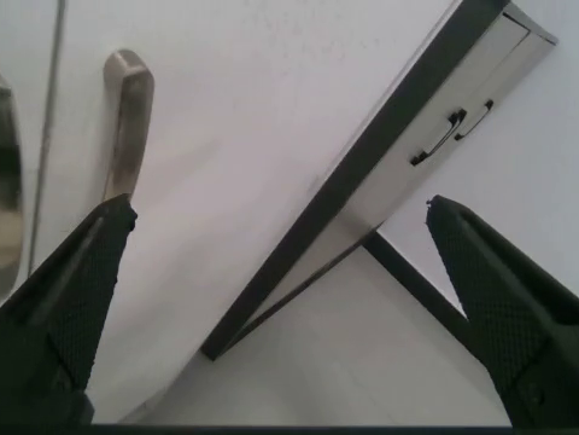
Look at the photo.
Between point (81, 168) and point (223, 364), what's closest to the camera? point (81, 168)
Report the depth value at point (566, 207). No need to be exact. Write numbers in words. thirty-nine inches
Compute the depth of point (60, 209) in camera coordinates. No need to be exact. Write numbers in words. six inches
